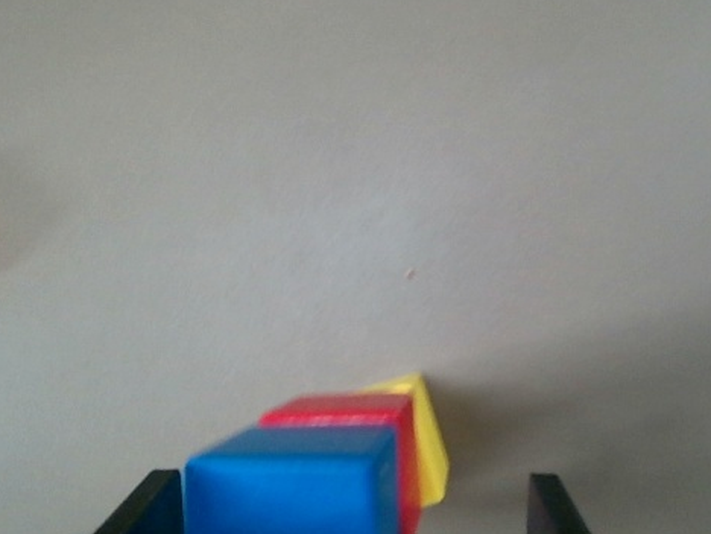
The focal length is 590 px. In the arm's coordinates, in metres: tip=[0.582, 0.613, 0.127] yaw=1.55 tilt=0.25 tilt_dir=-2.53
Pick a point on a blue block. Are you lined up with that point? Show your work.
Blue block: pixel (298, 531)
Where the gripper would land: (361, 488)
Gap right in the image: about -0.010 m
Gap up in the image: about -0.003 m
Image right, in the arm's axes = (cos(yaw), sin(yaw)) = (cos(1.55), sin(1.55)) = (0.021, 1.000)
Image up, in the arm's axes = (-sin(yaw), cos(yaw)) = (-1.000, 0.021)
Move = gap right * image right + gap up * image up = -0.010 * (0.021, 1.000) + (-0.003) * (-1.000, 0.021) = (0.003, -0.010) m
New position = tip + move = (0.582, 0.613) + (0.003, -0.010) = (0.585, 0.603) m
Length of the move = sqrt(0.003^2 + (-0.010)^2) = 0.010 m
Lined up (within 0.02 m)? 0.010 < 0.02, so yes
